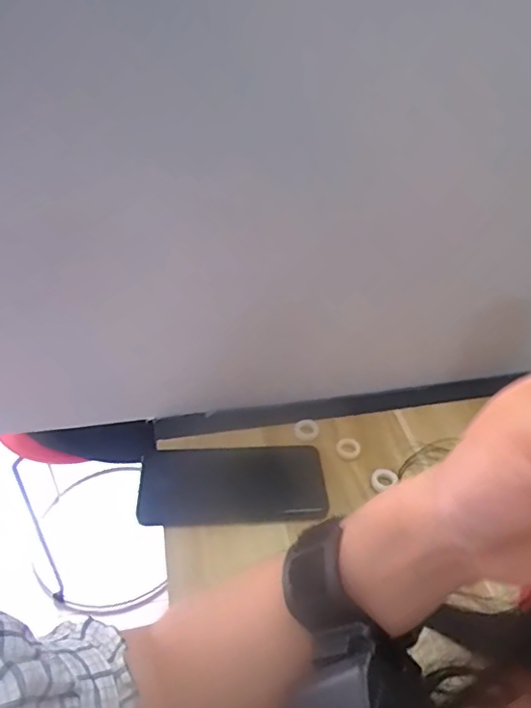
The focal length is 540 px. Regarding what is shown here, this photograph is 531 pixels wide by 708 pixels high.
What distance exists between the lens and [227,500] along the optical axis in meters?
0.468

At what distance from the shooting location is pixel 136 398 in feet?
1.865

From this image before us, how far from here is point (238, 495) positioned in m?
0.471

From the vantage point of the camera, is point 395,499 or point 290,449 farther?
point 290,449

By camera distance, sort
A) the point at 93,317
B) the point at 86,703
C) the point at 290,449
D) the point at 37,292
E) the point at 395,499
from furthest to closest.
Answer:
the point at 290,449 → the point at 93,317 → the point at 37,292 → the point at 86,703 → the point at 395,499

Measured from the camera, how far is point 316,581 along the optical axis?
0.783 feet

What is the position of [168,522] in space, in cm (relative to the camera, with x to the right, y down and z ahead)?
(-8.1, 14.0, 45.3)

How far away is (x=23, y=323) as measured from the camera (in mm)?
445

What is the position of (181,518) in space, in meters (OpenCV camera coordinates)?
(-0.070, 0.137, 0.454)

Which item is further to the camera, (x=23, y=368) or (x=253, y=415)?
(x=253, y=415)

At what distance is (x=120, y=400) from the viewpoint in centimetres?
56.5

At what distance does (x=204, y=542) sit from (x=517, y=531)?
32.4cm

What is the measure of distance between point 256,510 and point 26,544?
69.5 cm

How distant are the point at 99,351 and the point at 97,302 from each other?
8.0 cm

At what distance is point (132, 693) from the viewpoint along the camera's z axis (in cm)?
27.4

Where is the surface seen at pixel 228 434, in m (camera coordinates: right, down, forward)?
(-0.037, 0.079, 0.534)

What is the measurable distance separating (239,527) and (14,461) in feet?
1.989

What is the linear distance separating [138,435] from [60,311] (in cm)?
16.6

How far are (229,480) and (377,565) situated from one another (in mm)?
272

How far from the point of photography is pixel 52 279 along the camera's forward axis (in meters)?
0.389

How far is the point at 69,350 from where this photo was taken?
1.607 feet

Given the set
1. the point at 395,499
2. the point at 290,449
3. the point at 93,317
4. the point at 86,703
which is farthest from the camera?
the point at 290,449

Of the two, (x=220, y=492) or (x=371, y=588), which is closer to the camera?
(x=371, y=588)
